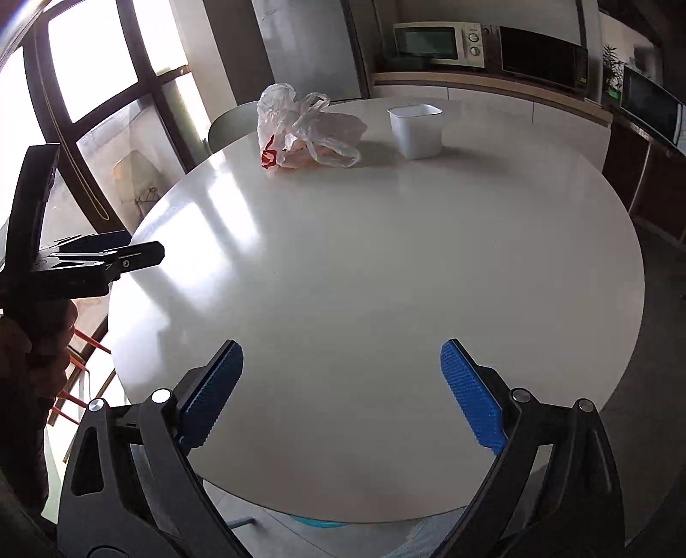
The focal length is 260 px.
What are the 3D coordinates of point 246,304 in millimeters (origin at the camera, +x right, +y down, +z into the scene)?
(-75, 26, 199)

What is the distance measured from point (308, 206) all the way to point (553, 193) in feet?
0.920

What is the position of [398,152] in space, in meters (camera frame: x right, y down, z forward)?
(0.076, -0.161, 0.327)

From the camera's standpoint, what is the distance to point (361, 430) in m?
0.122

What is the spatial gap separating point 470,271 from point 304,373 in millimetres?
134

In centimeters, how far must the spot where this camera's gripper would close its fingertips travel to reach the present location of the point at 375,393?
3.6

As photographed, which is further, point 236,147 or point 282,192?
point 236,147

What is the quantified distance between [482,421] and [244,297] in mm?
188

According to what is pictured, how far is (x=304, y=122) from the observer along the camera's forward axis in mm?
285

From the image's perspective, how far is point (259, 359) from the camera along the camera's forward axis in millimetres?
164

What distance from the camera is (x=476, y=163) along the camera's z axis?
0.277 metres

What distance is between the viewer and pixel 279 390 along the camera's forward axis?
0.146 metres

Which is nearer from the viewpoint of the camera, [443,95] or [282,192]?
[282,192]

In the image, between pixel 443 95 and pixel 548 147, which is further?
pixel 443 95

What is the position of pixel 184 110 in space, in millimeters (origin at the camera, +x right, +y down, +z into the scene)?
(-1062, -1086, 1299)

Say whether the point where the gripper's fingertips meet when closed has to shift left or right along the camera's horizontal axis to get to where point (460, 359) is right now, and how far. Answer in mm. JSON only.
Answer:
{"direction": "right", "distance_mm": 43}

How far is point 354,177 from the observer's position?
11.78 inches

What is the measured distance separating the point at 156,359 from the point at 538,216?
371 mm

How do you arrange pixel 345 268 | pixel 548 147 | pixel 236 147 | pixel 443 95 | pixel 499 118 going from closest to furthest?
pixel 345 268
pixel 548 147
pixel 499 118
pixel 236 147
pixel 443 95

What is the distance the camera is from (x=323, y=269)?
20.7 centimetres

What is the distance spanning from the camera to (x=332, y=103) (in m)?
1.136

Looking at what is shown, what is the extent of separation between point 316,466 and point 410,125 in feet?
1.052

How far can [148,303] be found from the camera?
22.8cm

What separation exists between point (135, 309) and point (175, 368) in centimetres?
12.0

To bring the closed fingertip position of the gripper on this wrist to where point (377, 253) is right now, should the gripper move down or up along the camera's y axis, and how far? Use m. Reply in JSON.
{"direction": "up", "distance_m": 0.051}

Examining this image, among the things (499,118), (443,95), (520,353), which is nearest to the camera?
(520,353)

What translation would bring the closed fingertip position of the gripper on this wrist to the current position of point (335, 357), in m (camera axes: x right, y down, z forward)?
(-0.005, 0.016, 0.026)
